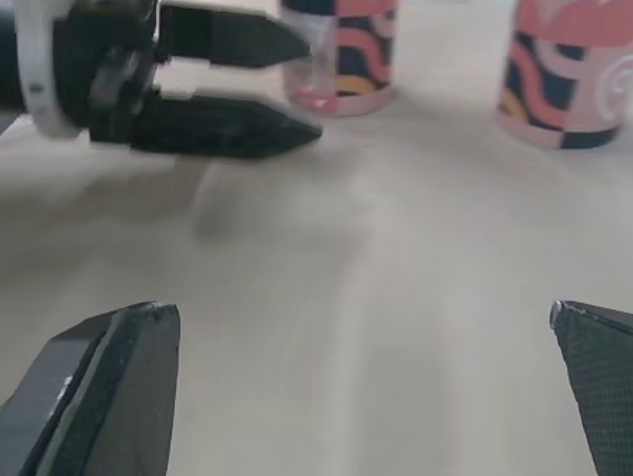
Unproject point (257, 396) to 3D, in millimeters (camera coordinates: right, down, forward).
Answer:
(-17, 45, 157)

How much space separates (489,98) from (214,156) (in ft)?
0.587

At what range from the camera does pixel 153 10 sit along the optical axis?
0.232 meters

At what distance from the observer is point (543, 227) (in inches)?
8.76

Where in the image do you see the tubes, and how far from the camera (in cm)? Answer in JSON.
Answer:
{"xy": [338, 13], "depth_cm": 28.4}

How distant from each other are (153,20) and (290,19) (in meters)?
0.085

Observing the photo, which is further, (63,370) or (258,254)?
(258,254)

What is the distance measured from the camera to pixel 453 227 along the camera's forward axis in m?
0.224

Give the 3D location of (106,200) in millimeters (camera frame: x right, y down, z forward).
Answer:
(-90, -16, 242)

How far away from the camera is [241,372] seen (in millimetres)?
164

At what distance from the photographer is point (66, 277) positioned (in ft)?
0.660

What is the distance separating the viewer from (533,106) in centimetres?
27.5

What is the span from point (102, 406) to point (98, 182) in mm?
209

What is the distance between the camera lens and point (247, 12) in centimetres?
27.3

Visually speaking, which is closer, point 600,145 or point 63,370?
point 63,370

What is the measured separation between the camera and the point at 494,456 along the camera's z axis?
14.1 centimetres

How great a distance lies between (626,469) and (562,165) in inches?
8.23

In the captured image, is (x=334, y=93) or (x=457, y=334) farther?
(x=334, y=93)
